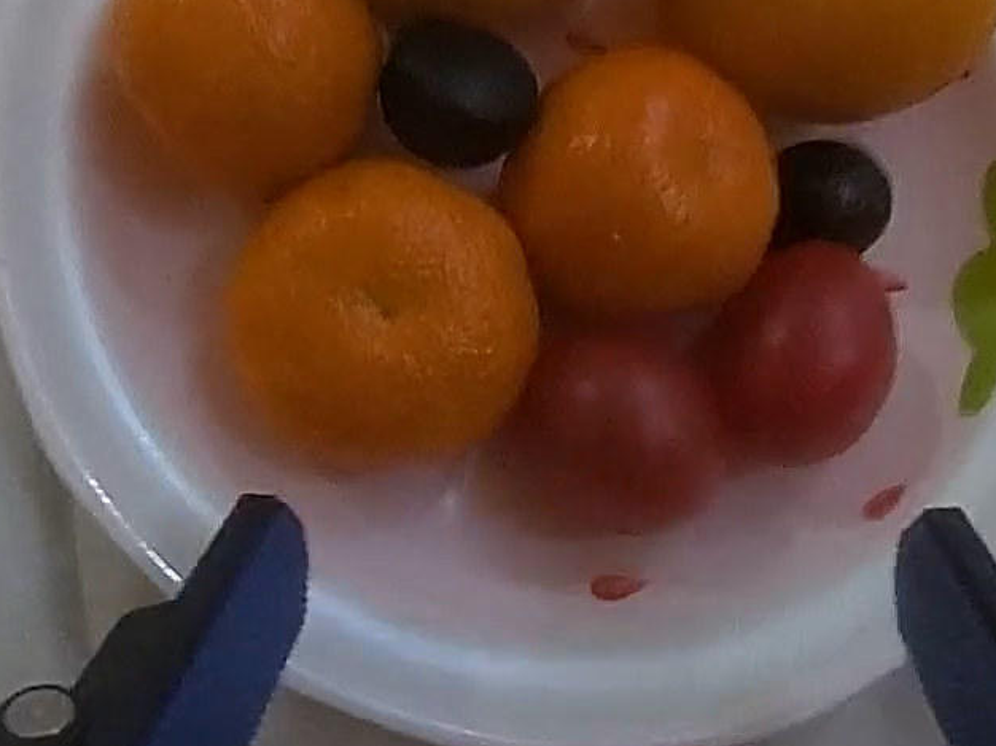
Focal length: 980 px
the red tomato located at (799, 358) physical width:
3.0 centimeters.
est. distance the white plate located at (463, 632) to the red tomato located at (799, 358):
6.5 centimeters.
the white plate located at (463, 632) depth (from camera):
13.4 centimeters.
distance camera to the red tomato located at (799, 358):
14.9 centimeters.
